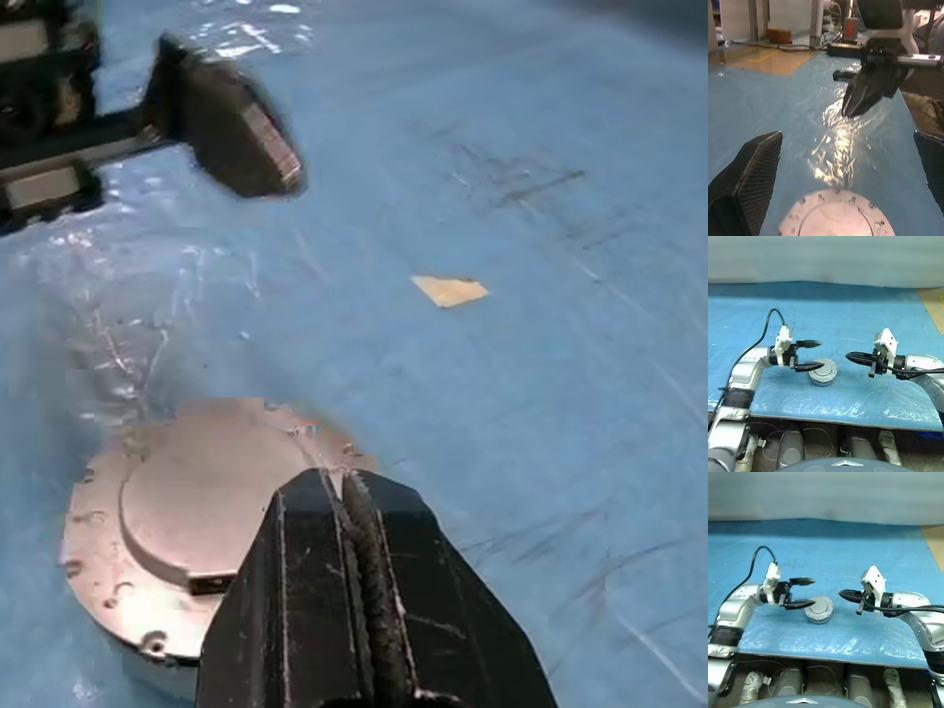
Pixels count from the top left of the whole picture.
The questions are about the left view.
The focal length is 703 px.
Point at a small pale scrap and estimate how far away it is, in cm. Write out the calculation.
Position in the image: (451, 289)
Endpoints: (423, 291), (486, 291)
Apparent span = 486 - 423 = 63 px
True span ~ 2.8 cm
Depth = focal length * true span / apparent span = 703 * 2.8 / 63 = 31.2 cm
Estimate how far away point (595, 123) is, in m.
0.401
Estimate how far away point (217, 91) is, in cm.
17.7
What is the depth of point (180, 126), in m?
0.201
